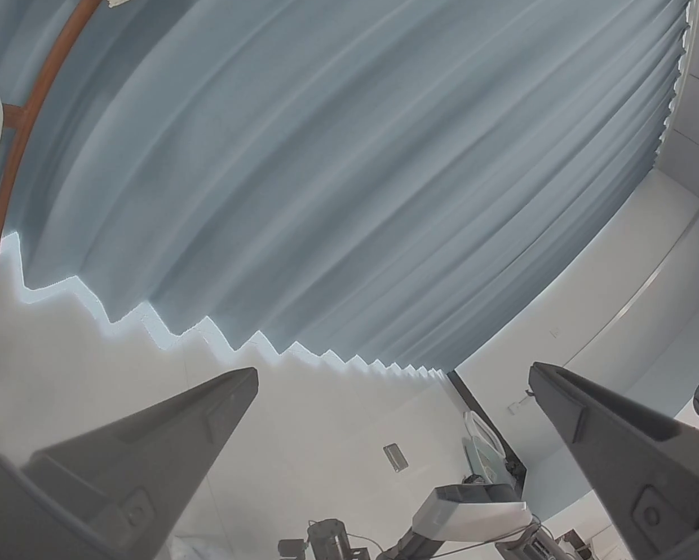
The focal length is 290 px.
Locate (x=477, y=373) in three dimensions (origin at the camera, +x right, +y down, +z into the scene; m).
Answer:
(1.124, 0.877, 2.475)

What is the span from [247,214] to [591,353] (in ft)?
8.589

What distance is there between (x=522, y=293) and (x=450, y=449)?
122.2cm

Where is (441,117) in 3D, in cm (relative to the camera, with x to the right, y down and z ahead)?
(23.2, -41.5, 64.9)

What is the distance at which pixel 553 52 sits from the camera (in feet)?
1.754

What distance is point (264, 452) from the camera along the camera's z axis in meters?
0.762

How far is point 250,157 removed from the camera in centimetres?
56.5

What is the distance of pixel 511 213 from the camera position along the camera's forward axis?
106.8cm

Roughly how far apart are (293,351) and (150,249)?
0.762 m

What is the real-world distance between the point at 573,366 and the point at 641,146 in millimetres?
1784

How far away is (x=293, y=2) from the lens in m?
0.373

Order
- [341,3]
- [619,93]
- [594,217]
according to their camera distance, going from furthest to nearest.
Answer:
[594,217], [619,93], [341,3]

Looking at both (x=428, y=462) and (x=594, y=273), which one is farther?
(x=594, y=273)

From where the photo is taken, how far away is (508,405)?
2.229m

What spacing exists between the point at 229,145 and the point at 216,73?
0.141 metres

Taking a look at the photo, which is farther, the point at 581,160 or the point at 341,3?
the point at 581,160

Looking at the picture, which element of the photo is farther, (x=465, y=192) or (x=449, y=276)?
(x=449, y=276)

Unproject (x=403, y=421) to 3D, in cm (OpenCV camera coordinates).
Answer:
(25.9, 73.5, 144.6)

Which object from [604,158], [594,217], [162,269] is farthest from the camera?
[594,217]

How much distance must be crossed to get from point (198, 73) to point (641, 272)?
3.009m

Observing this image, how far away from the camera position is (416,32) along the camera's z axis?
1.535 ft

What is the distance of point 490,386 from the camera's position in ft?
7.778

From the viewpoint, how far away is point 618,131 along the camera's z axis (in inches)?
39.01
